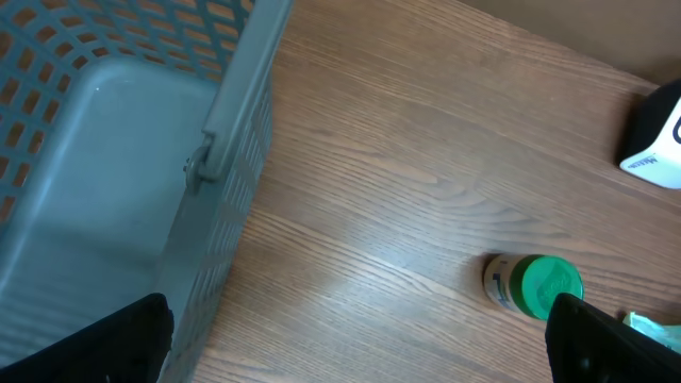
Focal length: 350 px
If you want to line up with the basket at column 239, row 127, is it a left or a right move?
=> Left
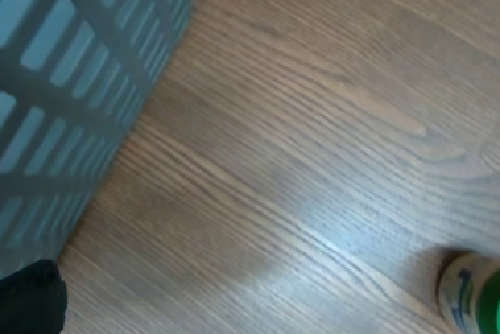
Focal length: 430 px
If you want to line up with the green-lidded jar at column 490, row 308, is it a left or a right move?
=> Right
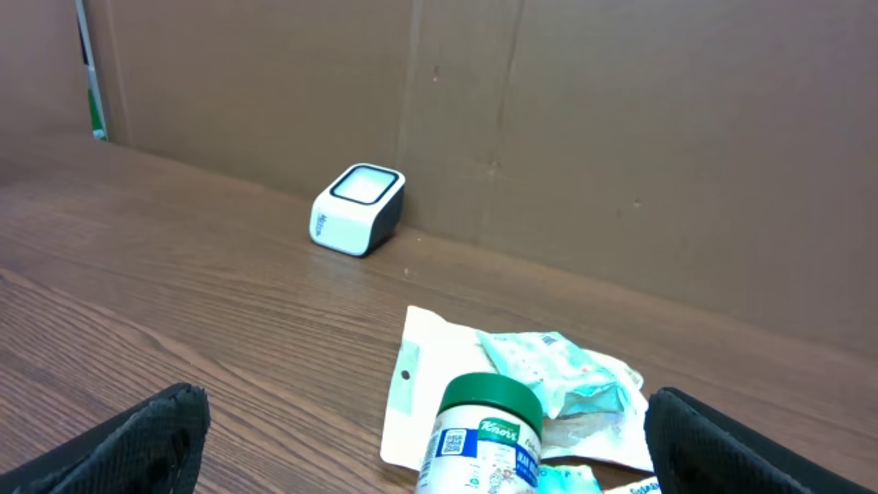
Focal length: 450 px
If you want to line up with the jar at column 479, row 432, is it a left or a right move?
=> Right
